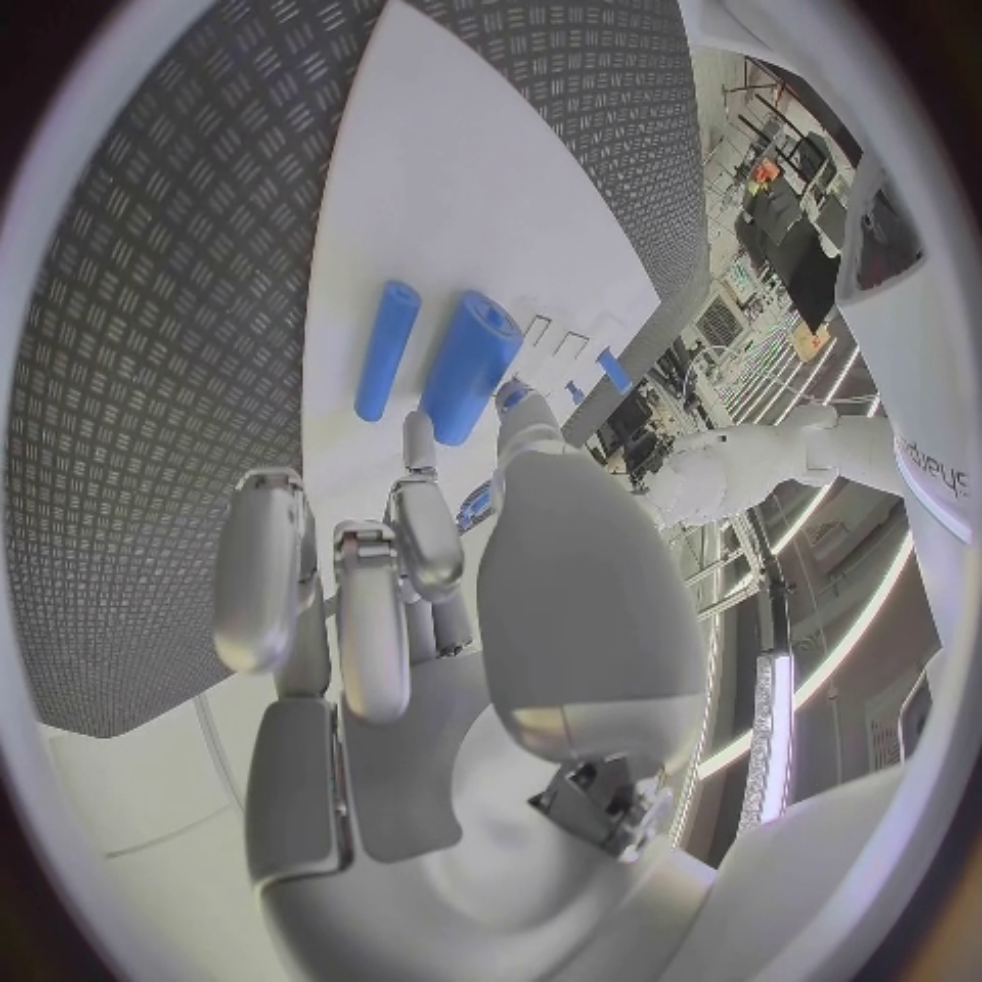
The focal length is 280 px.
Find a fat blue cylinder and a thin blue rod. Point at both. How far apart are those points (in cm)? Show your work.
Fat blue cylinder: pixel (469, 367), depth ~ 11.9 cm
Thin blue rod: pixel (385, 348), depth ~ 9.6 cm
Difference in the image plane ~ 3.1 cm
Depth difference = 11.9 - 9.6 = 2.3 cm
Straight-line distance = sqrt(difference in the image plane**2 + depth difference**2) = sqrt(3.1**2 + 2.3**2) = 3.9 cm
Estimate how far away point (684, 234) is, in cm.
19.9
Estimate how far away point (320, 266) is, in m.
0.070
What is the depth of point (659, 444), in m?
1.694
